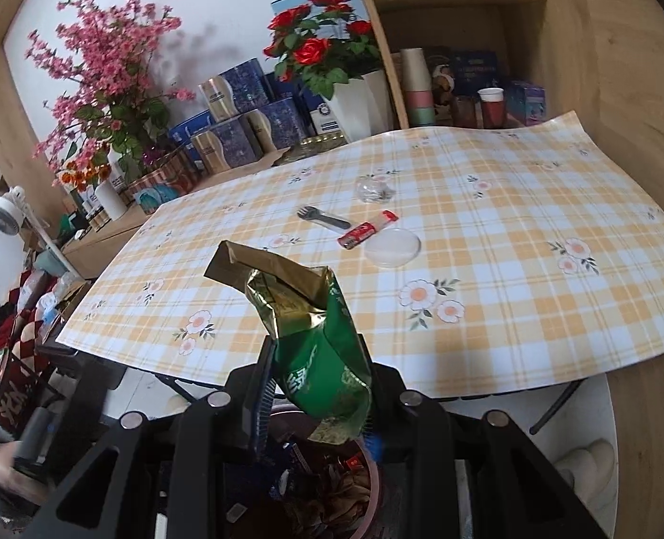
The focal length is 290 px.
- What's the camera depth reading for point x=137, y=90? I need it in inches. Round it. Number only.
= 31
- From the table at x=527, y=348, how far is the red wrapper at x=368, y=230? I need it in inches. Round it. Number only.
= 9
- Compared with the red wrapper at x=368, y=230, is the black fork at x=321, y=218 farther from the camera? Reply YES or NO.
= YES.
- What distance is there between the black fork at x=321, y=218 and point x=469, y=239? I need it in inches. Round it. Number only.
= 9
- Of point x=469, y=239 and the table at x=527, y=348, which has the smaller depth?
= table at x=527, y=348
